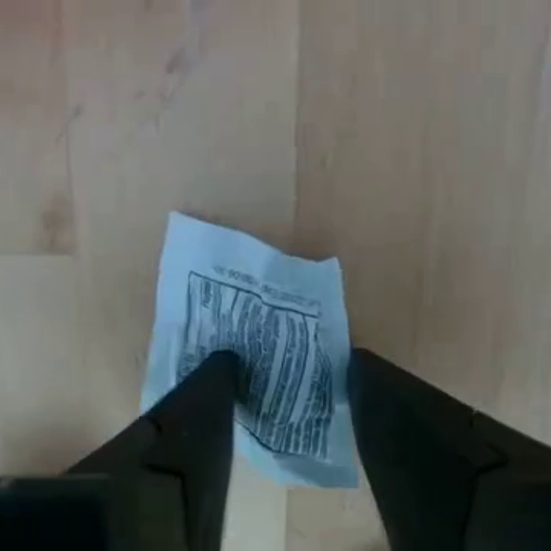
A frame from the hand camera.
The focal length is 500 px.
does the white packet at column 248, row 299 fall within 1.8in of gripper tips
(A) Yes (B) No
A
